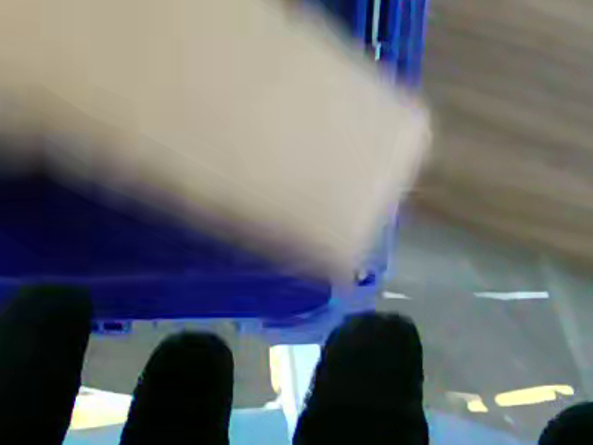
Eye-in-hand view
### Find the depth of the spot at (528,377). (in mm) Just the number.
484

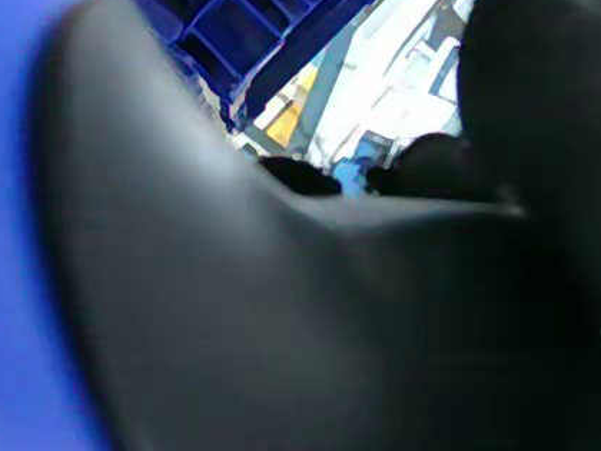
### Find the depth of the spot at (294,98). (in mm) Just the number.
709

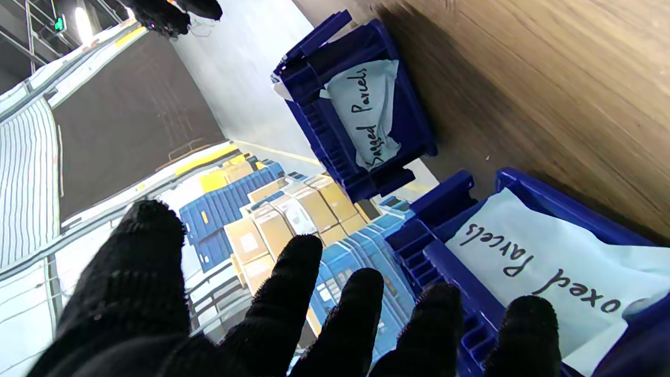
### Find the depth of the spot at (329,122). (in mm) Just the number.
412

